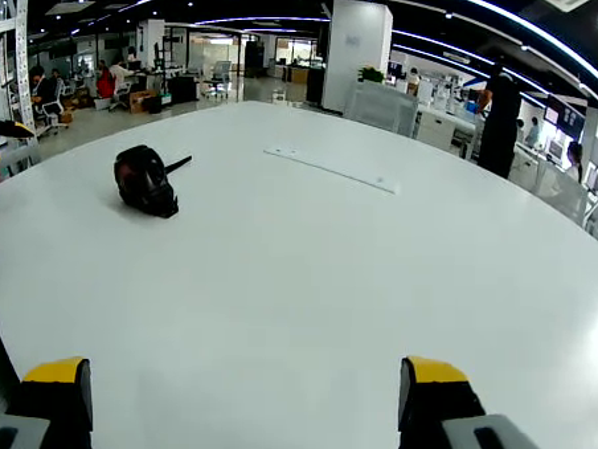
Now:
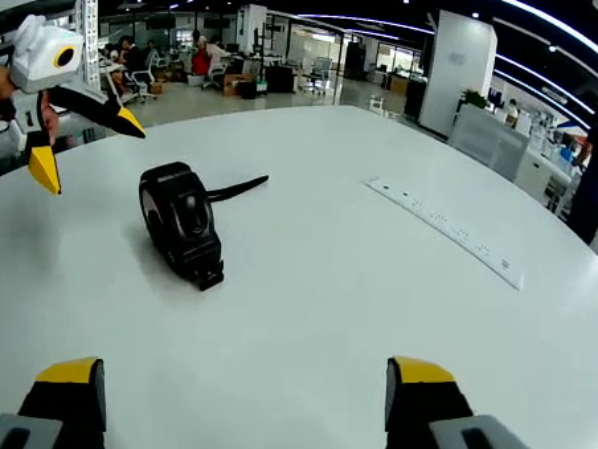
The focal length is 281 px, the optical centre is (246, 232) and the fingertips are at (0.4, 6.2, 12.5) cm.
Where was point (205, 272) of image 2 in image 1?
[167, 207]
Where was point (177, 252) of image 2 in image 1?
[148, 195]
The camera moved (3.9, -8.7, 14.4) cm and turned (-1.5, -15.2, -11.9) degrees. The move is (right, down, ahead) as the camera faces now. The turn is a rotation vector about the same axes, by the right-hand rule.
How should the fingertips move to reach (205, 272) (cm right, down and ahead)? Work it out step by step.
Same point in image 1: (167, 207)
Lens distortion: small
Corrected for the turn = (167, 207) rotated by (1.5, 15.2, 11.9) degrees = (250, 193)
Disparity in y = 193 − 272 = -79 px
Pixels from centre = 193 − 232 = -39 px
Depth = (focal length × move down − pixels from centre × move ahead) ÷ disparity = (281 × (-8.7) − (-39) × 14.4) ÷ (-79) = (-2444.7 − (-561.6)) ÷ (-79) = -1883.1 ÷ (-79) = 23.8 cm
Right of the camera = (x − centre x) × depth ÷ focal length = (205 − 246) × 23.8 ÷ 281 = -3.5 cm
Down from the camera = (y − centre y) × depth ÷ focal length = (272 − 232) × 23.8 ÷ 281 = 3.4 cm
Offset = (right, down, depth) − fingertips = (-3.5, 3.4, 23.8) − (0.4, 6.2, 12.5) = (-3.9, -2.8, 11.3) cm
Would closing now pinch that exact spot? no
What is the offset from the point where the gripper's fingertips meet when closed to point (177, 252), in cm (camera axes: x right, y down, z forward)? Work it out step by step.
Same point in image 1: (148, 195)
Lens distortion: small
Corrected for the turn = (148, 195) rotated by (1.5, 15.2, 11.9) degrees = (235, 178)
Disparity in y = 178 − 252 = -74 px
Pixels from centre = 178 − 232 = -54 px
Depth = (focal length × move down − pixels from centre × move ahead) ÷ disparity = (281 × (-8.7) − (-54) × 14.4) ÷ (-74) = (-2444.7 − (-777.6)) ÷ (-74) = -1667.1 ÷ (-74) = 22.5 cm
Right of the camera = (x − centre x) × depth ÷ focal length = (177 − 246) × 22.5 ÷ 281 = -5.5 cm
Down from the camera = (y − centre y) × depth ÷ focal length = (252 − 232) × 22.5 ÷ 281 = 1.6 cm
Offset = (right, down, depth) − fingertips = (-5.5, 1.6, 22.5) − (0.4, 6.2, 12.5) = (-5.9, -4.6, 10.0) cm
Would closing now pinch that exact spot? no
